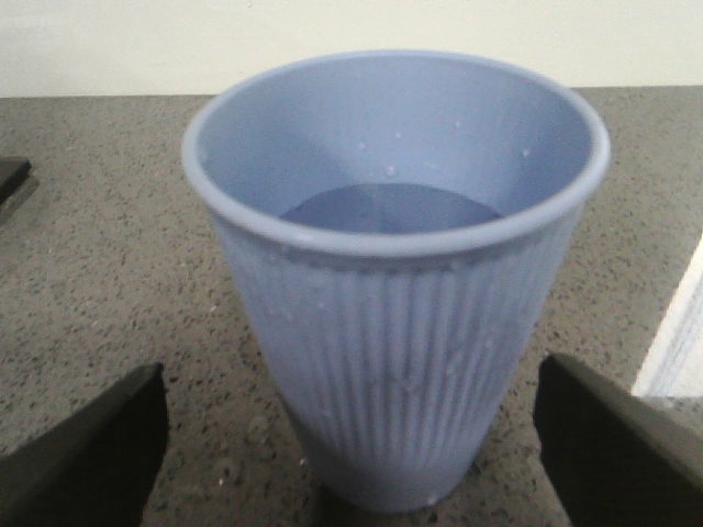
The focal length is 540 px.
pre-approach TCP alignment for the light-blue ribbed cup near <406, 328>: Right: 0.8 centimeters, up: 2.7 centimeters
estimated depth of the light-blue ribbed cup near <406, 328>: 9.1 centimeters
